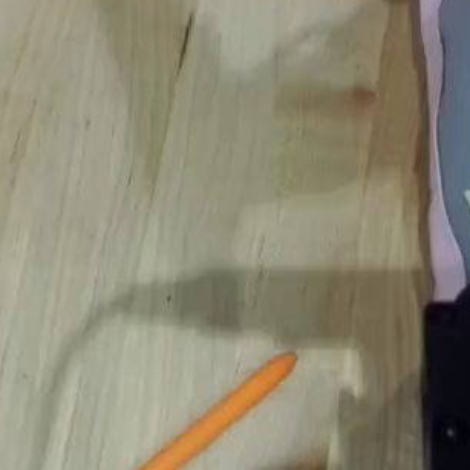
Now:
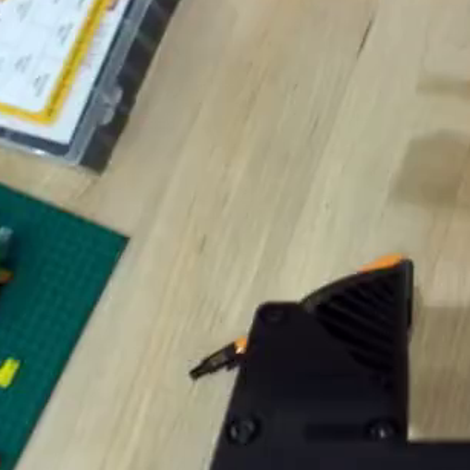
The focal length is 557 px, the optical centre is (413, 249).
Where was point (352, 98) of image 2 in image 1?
[182, 132]
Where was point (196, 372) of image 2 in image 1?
out of view
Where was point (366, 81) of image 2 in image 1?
[199, 105]
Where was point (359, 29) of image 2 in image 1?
[174, 28]
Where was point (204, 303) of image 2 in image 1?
out of view
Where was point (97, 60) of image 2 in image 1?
out of view
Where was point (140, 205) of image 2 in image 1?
out of view
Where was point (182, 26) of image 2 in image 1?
out of view
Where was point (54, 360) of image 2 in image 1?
out of view
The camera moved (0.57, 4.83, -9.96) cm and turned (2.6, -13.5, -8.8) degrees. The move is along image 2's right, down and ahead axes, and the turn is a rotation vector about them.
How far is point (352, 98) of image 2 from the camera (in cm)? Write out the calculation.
In image 1: (182, 132)
Lens distortion: small
With the camera's turn undone = (182, 132) rotated by (-2.6, 13.5, 8.8) degrees = (342, 143)
Shift in y = 143 − 98 = 45 px
Pixels from centre = 143 − 249 = -106 px
Depth = (focal length × move down − pixels from centre × move ahead) ÷ shift = (557 × 4.83 − (-106) × (-9.96)) ÷ 45 = (2690.31 − 1055.76) ÷ 45 = 1634.55 ÷ 45 = 36.3 cm
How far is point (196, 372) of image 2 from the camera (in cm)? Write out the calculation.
In image 1: out of view, so can't triangulate
Depth ≈ 33.6 cm
